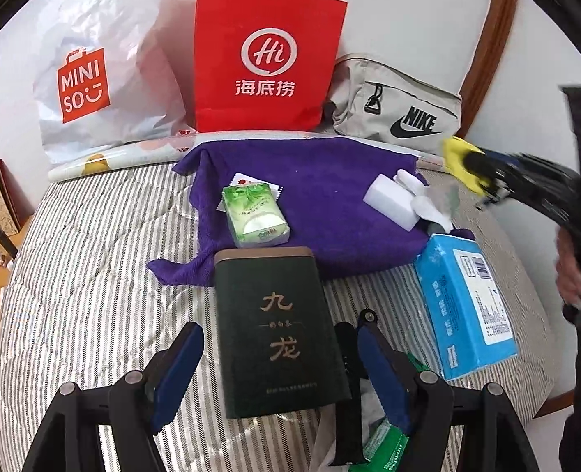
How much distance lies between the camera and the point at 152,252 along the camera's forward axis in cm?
24.0

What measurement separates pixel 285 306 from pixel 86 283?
0.216 meters

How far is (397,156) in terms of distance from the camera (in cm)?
39.2

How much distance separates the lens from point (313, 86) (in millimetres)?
378

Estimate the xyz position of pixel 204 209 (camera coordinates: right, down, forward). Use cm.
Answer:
(-8.5, -2.7, 24.1)

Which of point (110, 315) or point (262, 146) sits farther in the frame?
point (262, 146)

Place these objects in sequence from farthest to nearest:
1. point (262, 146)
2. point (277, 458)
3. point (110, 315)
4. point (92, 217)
point (262, 146) → point (92, 217) → point (110, 315) → point (277, 458)

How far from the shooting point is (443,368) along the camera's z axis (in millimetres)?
206

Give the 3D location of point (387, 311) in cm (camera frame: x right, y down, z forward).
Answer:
(10.4, 7.8, 24.7)

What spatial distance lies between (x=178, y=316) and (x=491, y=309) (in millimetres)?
316

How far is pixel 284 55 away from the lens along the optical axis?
32.1cm

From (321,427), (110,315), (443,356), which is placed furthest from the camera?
(443,356)

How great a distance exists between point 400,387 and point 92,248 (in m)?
0.314

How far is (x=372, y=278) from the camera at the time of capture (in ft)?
0.889

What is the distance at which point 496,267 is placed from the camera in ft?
1.119

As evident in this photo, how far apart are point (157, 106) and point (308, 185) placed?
0.254m

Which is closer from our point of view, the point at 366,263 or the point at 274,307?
the point at 274,307

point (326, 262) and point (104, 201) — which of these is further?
point (104, 201)

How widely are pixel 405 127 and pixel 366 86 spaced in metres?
0.111

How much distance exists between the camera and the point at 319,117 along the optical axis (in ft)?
1.421

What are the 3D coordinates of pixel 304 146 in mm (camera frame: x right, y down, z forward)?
(22, -134, 362)

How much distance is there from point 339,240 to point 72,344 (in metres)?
0.310

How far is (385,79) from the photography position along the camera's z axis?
391 millimetres
